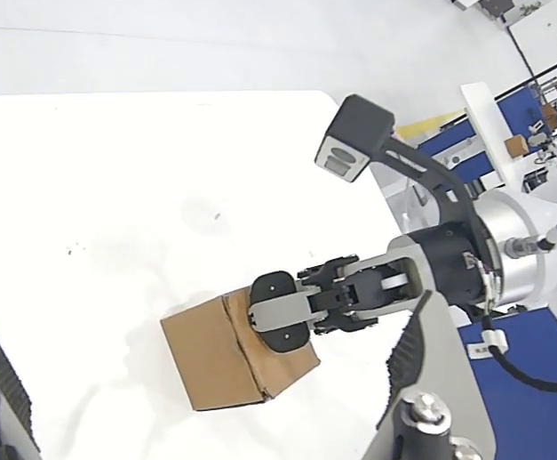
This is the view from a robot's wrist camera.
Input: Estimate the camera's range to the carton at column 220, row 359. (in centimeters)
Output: 30.8 cm.
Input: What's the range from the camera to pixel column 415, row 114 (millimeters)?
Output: Approximately 3948 mm.
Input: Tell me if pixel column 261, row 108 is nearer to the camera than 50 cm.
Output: no
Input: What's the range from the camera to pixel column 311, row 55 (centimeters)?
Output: 284.8 cm or so.
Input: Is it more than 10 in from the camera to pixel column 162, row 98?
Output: yes
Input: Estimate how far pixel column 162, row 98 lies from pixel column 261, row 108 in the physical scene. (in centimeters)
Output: It comes to 18.6 cm.
